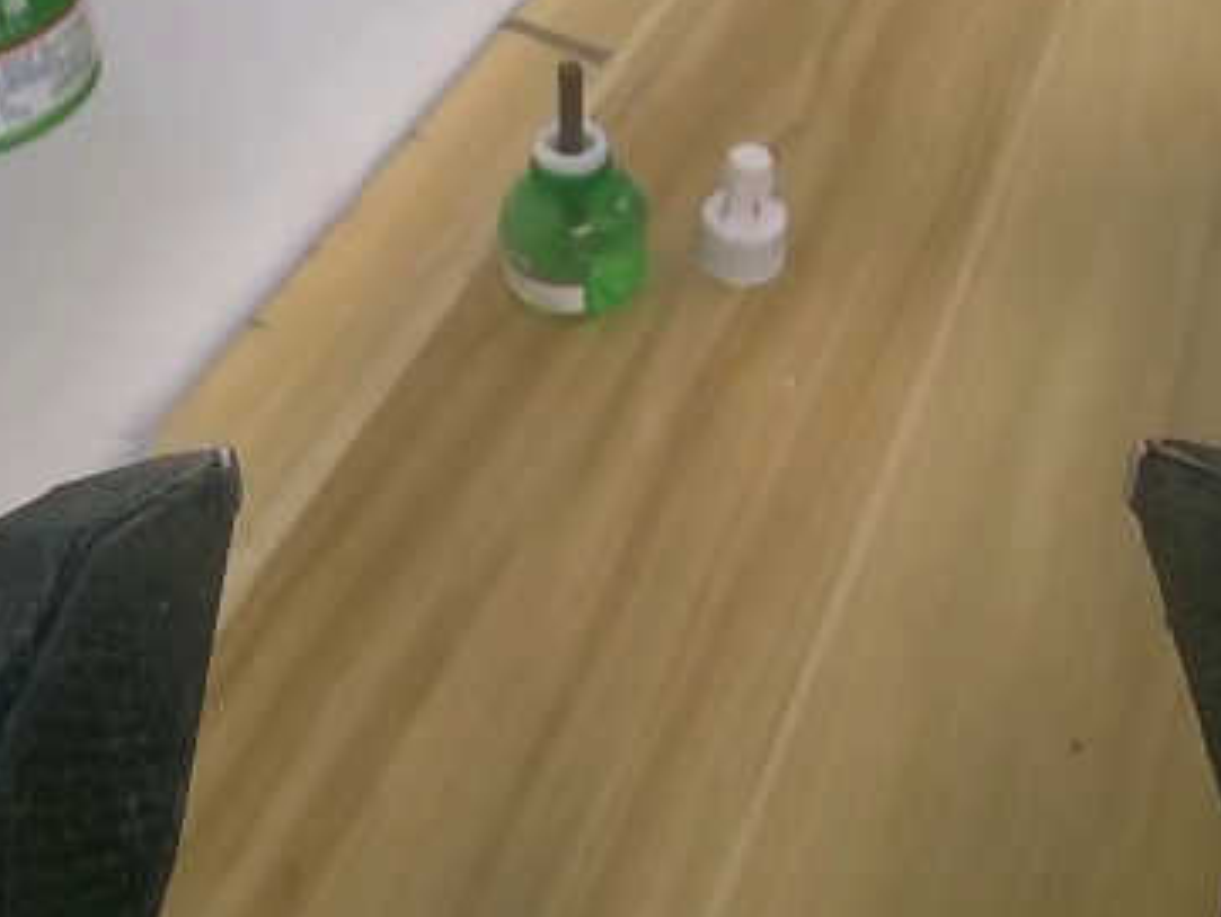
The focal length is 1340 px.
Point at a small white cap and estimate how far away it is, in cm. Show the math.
Location: (745, 221)
Endpoints: (701, 214), (786, 214)
Apparent size = 786 - 701 = 85 px
Actual size ≈ 2.5 cm
Distance from the camera = focal length * actual size / apparent size = 1340 * 2.5 / 85 = 39.4 cm
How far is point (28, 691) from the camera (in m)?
0.066
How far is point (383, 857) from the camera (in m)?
0.298
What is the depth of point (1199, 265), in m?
0.411
